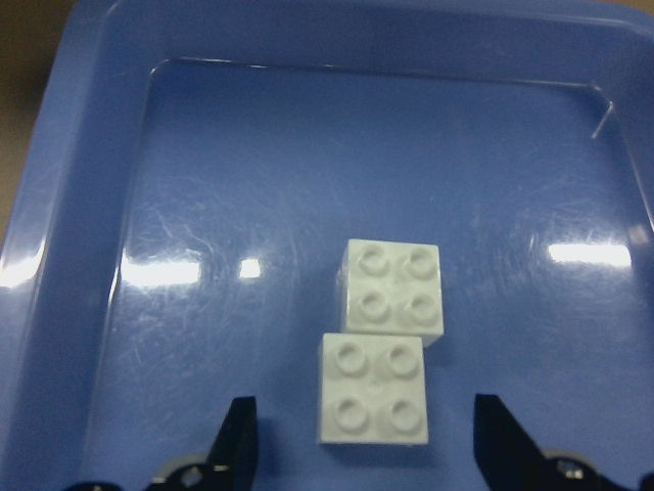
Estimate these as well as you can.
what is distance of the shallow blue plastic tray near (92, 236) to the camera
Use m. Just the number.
0.163
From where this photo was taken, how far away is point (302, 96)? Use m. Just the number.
0.212
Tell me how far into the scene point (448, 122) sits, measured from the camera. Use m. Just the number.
0.215
